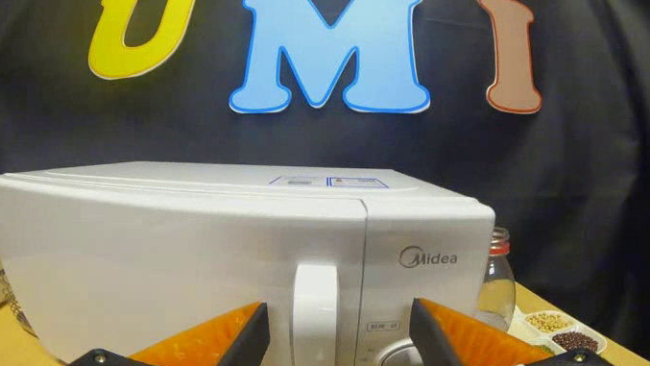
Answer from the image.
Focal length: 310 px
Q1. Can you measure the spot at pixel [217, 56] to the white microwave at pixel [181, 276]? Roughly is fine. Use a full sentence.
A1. As the crow flies, the spot at pixel [217, 56] to the white microwave at pixel [181, 276] is 49 centimeters.

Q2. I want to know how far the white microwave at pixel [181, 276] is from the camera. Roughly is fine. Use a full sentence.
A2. In camera coordinates, the white microwave at pixel [181, 276] has a depth of 15 centimeters.

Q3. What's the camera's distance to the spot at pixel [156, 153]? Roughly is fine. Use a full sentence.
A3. From the viewpoint of this photo, the spot at pixel [156, 153] is 51 centimeters away.

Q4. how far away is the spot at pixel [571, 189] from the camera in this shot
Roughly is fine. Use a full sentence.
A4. The estimated depth of the spot at pixel [571, 189] from the camera is 50 centimeters.

